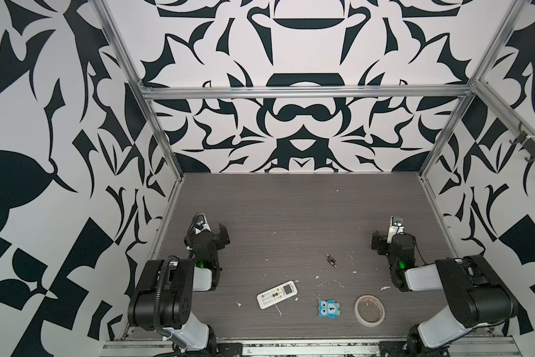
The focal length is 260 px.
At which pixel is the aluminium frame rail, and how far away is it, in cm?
(224, 90), 96.0 cm
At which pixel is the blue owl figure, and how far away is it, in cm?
(331, 308), 82.8 cm
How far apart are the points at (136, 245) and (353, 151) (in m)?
0.96
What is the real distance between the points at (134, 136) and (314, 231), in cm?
75.9
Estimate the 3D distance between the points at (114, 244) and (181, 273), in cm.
48.6
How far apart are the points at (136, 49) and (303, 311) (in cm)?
102.1
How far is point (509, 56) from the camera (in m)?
0.80
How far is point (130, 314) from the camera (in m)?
0.45
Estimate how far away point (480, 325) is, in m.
0.47
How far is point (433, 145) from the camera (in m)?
1.16
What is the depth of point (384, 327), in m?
0.81
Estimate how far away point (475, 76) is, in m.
0.90
